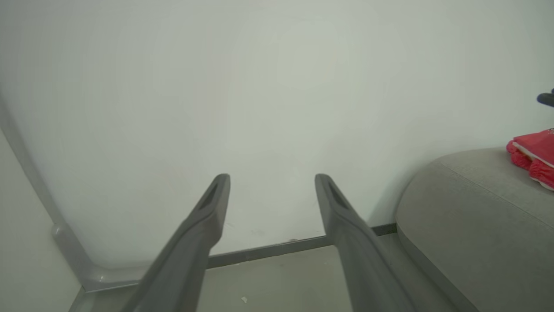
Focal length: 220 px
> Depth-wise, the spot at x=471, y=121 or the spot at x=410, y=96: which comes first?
spot at x=410, y=96
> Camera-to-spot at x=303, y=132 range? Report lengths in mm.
491
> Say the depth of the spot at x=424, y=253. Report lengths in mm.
550
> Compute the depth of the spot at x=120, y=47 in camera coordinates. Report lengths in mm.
340
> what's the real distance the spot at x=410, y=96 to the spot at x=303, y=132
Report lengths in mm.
275
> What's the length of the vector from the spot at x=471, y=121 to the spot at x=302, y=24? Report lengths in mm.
557
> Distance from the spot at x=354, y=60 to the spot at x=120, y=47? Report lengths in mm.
430
